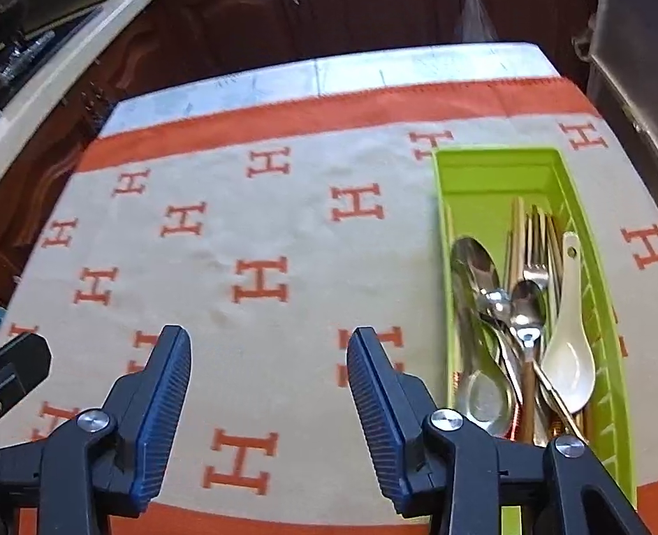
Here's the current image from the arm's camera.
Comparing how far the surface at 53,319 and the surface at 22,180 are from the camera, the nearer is the surface at 53,319.
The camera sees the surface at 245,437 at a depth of 11.0 inches.
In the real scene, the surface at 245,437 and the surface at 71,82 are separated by 25.0 inches, point to point.
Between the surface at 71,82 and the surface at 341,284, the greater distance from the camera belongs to the surface at 71,82.
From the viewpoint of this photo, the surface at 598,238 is 12.6 inches away.
